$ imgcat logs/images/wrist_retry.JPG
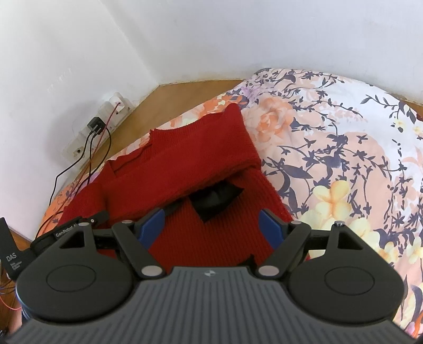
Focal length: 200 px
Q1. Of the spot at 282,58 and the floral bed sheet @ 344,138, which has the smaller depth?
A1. floral bed sheet @ 344,138

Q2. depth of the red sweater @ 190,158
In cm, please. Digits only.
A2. 30.9

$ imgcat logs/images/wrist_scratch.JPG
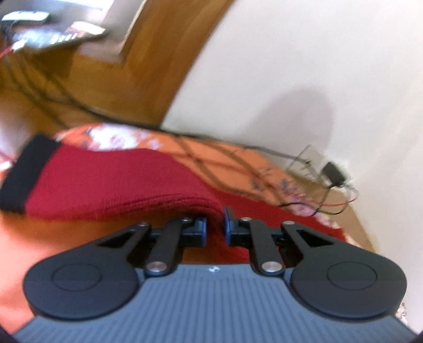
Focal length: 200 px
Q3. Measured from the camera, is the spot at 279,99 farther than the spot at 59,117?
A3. Yes

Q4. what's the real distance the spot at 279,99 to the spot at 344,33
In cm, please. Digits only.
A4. 20.1

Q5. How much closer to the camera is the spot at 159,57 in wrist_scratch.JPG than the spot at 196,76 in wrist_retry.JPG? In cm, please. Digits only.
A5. 32.5

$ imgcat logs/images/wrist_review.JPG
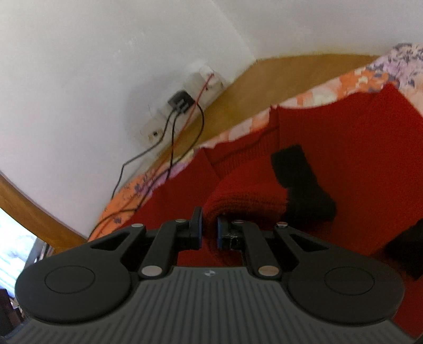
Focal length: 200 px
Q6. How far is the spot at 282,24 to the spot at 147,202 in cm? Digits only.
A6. 50.5

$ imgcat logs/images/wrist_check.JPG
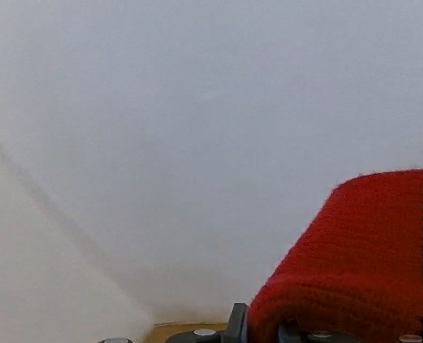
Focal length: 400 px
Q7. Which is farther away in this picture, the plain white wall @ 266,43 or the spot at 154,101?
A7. spot at 154,101

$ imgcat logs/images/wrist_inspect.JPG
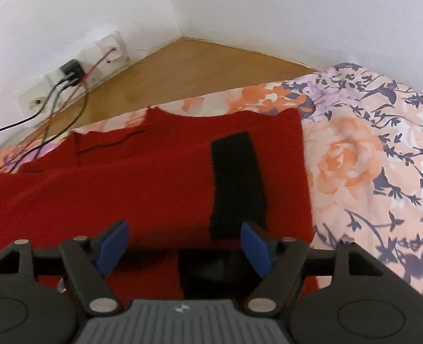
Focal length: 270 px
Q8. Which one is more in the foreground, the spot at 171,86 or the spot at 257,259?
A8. spot at 257,259

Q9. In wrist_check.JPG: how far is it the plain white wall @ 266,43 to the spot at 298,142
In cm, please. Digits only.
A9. 9.0

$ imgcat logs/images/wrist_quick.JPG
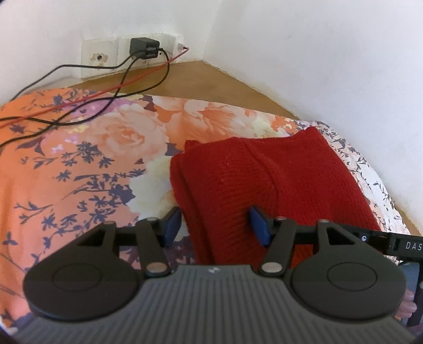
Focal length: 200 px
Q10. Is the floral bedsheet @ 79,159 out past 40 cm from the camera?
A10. No

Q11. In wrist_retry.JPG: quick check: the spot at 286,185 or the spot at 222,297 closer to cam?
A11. spot at 222,297

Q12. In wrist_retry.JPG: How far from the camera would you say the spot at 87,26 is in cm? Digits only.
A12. 42.1

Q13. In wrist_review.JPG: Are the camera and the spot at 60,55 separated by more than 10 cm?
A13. Yes

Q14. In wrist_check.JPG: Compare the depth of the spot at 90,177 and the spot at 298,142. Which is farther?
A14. spot at 90,177

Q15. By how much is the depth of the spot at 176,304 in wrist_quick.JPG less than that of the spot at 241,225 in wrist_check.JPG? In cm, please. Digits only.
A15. 42.3

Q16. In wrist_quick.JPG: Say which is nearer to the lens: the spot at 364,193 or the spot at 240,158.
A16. spot at 240,158

